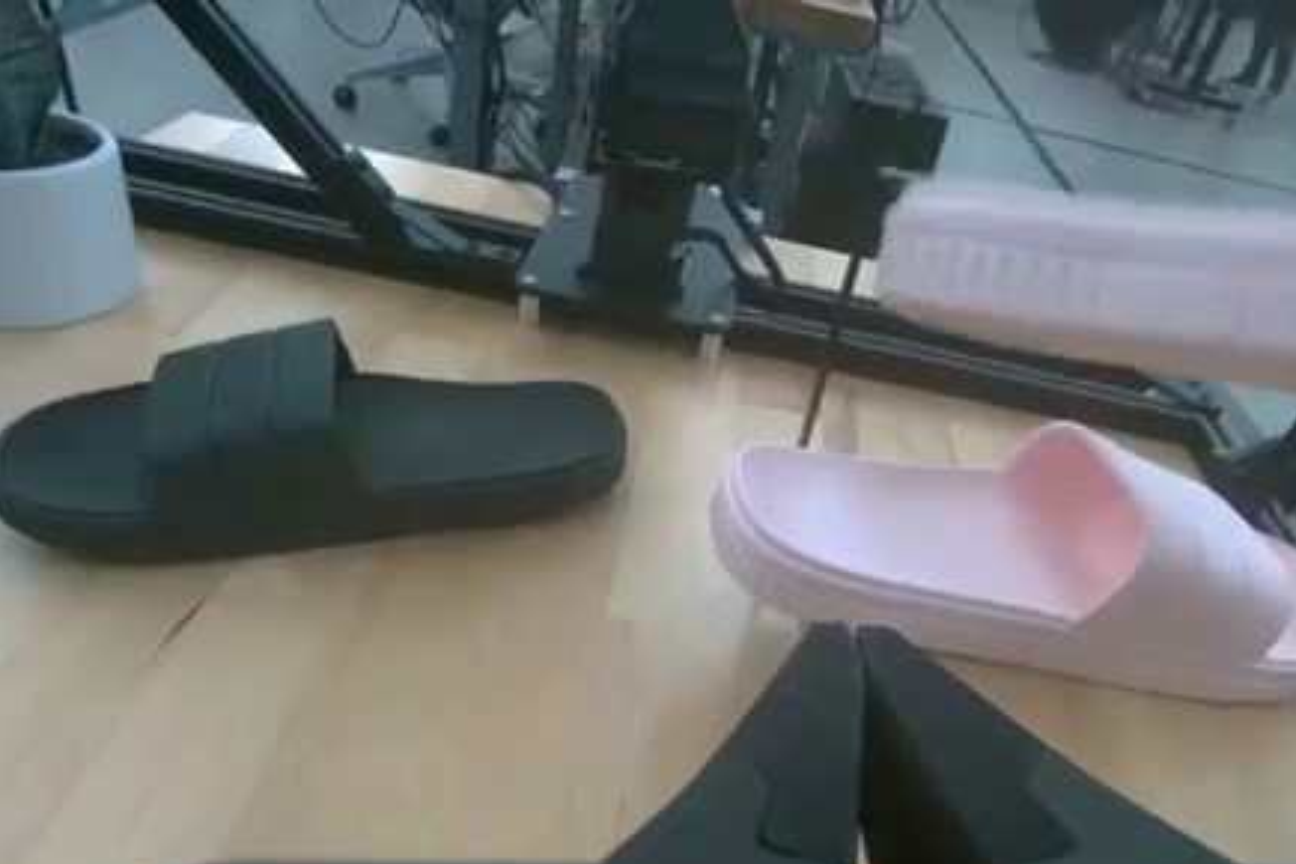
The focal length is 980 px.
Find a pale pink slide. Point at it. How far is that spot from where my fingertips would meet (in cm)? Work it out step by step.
Where the fingertips would meet: at (844, 699), depth ≈ 10.9 cm
Pale pink slide: at (1068, 564), depth ≈ 34.8 cm
Ahead = object depth - fingertip depth = 34.8 - 10.9 = 23.9 cm
Right of the fingertips ≈ 10.3 cm
Down from the fingertips ≈ -0.7 cm
Total distance = √(ahead² + right² + down²) = √(23.9² + 10.3² + (-0.7)²) = 26.0 cm
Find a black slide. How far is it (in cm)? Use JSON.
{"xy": [272, 451], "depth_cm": 35.2}
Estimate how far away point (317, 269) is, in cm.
55.6
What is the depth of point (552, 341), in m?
0.55
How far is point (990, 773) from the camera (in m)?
0.07
